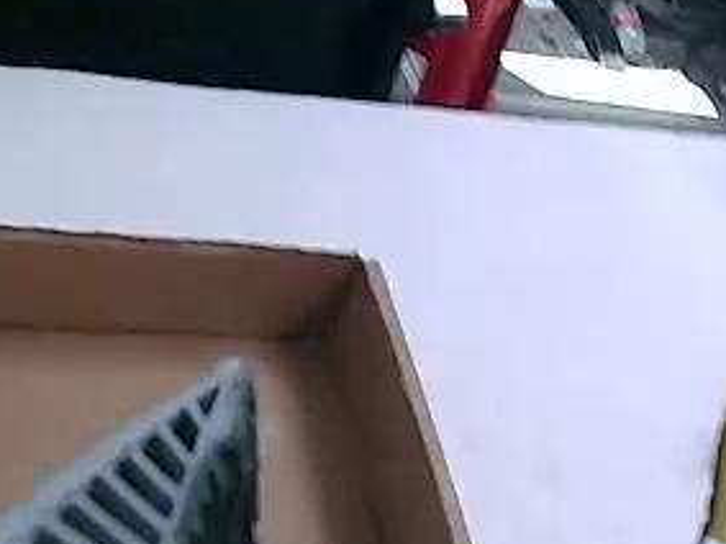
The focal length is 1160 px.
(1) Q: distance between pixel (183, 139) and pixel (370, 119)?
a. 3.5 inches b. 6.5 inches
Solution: a
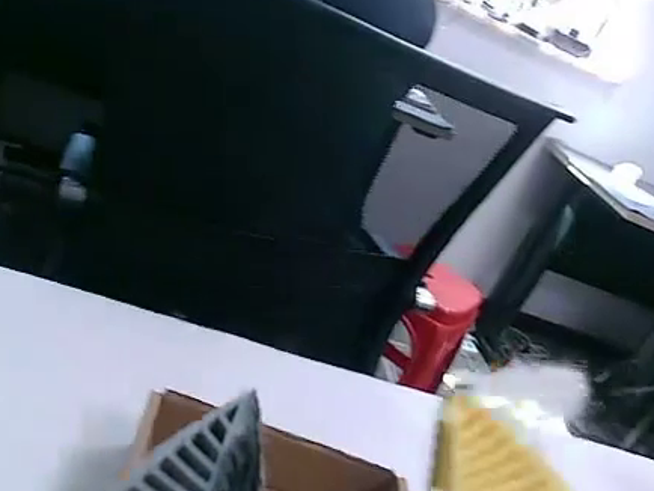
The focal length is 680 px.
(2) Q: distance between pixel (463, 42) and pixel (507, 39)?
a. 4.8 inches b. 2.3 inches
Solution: a
